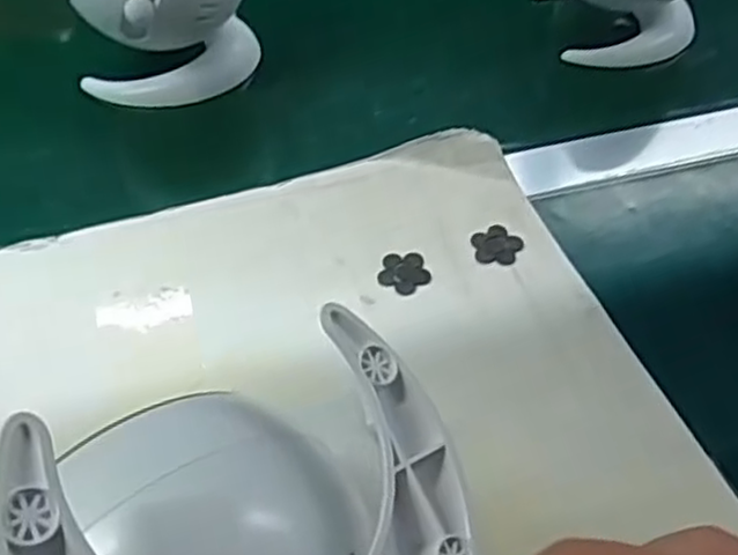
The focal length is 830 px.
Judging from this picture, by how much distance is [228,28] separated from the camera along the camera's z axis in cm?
56.0

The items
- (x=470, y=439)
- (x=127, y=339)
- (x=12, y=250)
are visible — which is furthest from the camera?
(x=12, y=250)

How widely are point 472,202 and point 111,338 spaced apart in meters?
0.200

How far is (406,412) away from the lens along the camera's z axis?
9.14 inches

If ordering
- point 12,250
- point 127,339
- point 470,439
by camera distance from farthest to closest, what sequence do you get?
point 12,250, point 127,339, point 470,439

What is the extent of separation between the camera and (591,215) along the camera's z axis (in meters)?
0.452

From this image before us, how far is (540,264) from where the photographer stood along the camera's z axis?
1.397 ft

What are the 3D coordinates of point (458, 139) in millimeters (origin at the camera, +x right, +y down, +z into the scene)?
(51, -79, 473)

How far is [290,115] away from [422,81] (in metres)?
0.121

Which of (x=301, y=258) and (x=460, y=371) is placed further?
(x=301, y=258)

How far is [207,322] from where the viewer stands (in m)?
0.403

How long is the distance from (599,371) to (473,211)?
11.5 centimetres

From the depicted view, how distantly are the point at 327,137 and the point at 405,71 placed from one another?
9.0 centimetres

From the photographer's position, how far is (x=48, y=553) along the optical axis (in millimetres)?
173

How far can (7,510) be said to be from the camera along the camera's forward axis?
0.170m

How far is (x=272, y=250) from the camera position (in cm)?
43.6

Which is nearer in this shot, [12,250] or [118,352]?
[118,352]

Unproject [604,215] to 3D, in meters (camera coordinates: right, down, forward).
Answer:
(0.129, -0.034, 0.454)

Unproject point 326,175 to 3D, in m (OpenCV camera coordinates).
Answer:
(-0.024, -0.058, 0.474)

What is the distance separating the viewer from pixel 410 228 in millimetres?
443

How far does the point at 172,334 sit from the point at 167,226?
0.243ft

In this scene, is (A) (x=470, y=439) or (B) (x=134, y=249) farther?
(B) (x=134, y=249)

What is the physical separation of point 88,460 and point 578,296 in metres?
0.265
